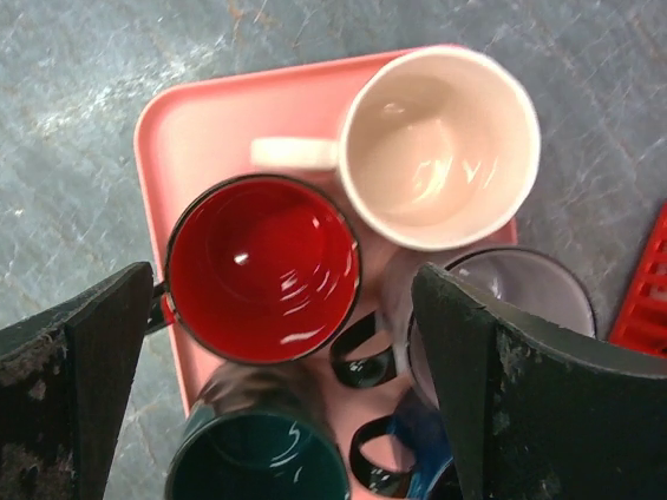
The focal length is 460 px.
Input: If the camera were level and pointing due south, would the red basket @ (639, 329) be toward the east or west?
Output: west
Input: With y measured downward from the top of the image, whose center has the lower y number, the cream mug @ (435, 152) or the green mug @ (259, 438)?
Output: the cream mug
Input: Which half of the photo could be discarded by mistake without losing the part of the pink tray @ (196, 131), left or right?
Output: right
